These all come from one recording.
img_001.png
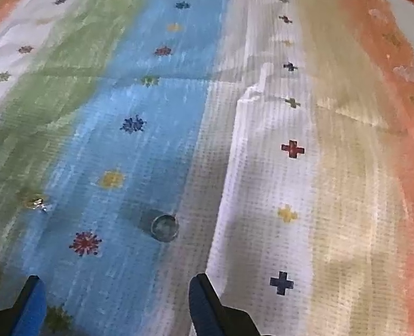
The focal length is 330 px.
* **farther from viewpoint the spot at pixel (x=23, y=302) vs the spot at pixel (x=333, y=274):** the spot at pixel (x=333, y=274)
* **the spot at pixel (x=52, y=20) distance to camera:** 40cm
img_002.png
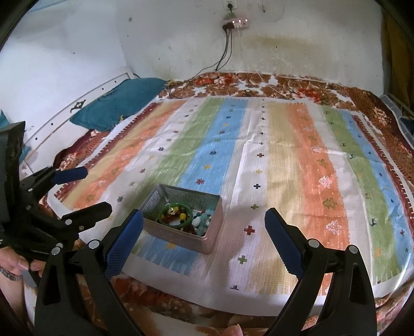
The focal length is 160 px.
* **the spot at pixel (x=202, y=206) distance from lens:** 32cm
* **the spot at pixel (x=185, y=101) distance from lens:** 86cm
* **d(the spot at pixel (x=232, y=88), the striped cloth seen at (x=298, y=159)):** 67cm
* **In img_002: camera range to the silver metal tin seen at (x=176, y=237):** 25cm
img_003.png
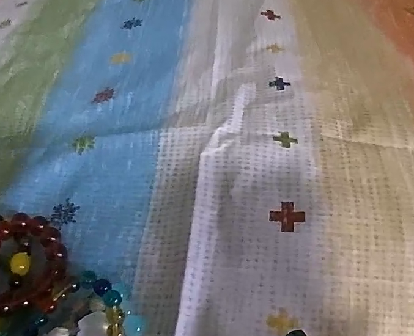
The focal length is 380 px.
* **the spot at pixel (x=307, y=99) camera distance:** 27cm
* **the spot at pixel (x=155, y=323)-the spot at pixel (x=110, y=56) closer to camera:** the spot at pixel (x=155, y=323)
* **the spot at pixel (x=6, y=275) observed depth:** 20cm
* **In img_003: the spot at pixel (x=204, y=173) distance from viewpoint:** 24cm
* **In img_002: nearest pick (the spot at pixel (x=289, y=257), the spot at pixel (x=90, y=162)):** the spot at pixel (x=289, y=257)
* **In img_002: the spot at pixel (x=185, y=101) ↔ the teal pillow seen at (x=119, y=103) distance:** 43cm
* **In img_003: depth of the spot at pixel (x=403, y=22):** 35cm
